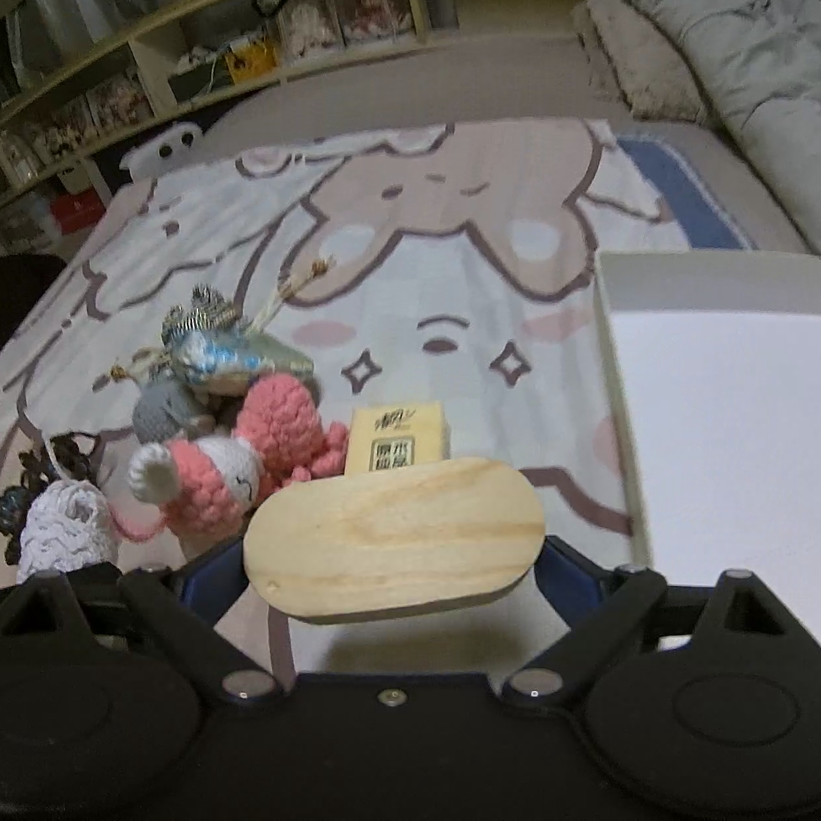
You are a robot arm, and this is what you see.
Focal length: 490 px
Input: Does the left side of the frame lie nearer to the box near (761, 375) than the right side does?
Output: No.
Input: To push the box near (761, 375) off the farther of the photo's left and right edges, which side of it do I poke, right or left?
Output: Right.
